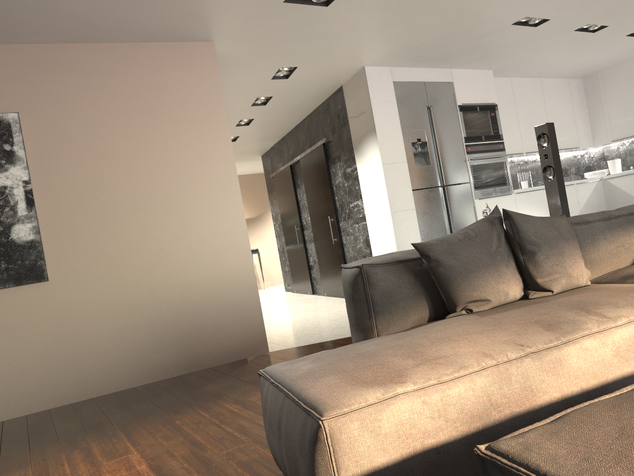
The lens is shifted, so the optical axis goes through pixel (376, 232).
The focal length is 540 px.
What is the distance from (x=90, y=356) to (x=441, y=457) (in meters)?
3.25

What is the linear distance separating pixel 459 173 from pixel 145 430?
4397 millimetres

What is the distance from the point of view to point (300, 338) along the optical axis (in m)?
4.72

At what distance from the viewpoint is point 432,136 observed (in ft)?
20.1

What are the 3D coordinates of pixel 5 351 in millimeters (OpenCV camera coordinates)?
(-2459, 789, 3609)

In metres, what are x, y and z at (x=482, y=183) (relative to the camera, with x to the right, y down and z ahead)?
(1.25, -0.58, 6.45)

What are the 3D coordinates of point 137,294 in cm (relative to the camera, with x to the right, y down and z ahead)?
(-174, 45, 396)

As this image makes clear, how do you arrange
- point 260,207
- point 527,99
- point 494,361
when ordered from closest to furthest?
point 494,361 → point 527,99 → point 260,207

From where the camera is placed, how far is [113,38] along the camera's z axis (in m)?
3.94

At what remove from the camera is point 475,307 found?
2.10 metres

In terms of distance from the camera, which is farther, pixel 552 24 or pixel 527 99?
pixel 527 99

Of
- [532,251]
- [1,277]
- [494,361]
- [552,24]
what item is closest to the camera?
[494,361]

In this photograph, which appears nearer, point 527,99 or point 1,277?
point 1,277

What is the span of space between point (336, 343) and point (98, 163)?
2.18m

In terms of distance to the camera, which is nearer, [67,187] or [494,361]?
[494,361]

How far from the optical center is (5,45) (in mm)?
3731

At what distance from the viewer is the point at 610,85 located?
307 inches

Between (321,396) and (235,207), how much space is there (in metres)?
3.07

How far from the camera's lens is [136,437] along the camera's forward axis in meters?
2.71

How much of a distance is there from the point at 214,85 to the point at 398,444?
364 cm

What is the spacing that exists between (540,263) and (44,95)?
3558mm

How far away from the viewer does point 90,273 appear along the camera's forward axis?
3.84 m

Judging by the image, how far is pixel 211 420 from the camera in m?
2.76
